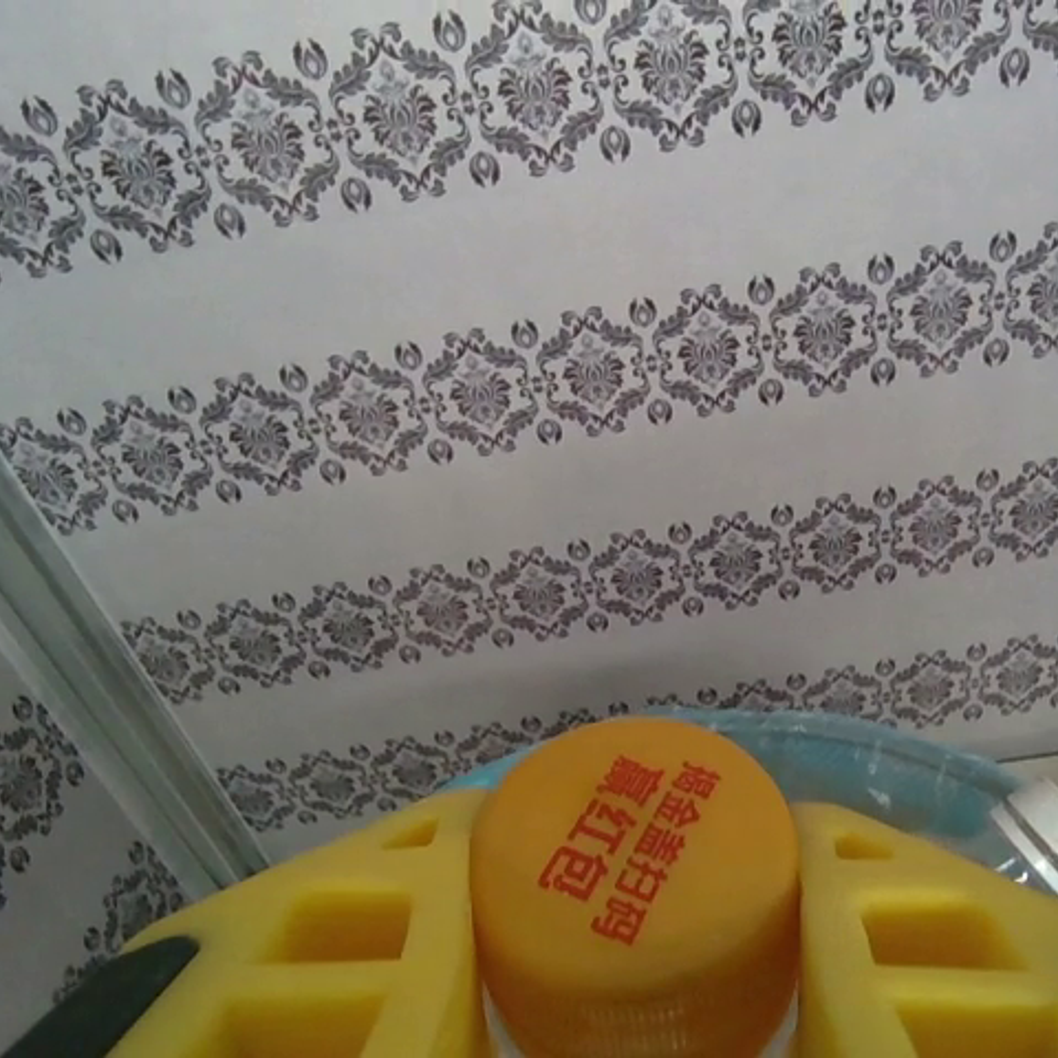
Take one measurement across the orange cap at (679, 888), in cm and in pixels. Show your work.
True size ≈ 2.9 cm
Opposite edges: (472, 888), (796, 888)
Size in pixels = 796 - 472 = 324 px
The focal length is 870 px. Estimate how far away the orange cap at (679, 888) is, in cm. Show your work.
Distance = focal length × true size / size in pixels = 870 × 2.9 / 324 = 7.8 cm
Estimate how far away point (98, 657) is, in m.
0.512
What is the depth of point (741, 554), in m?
0.515
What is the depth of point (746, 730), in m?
0.309
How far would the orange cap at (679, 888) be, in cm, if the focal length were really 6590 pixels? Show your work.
Distance = focal length × true size / size in pixels = 6590 × 2.9 / 324 = 59.0 cm
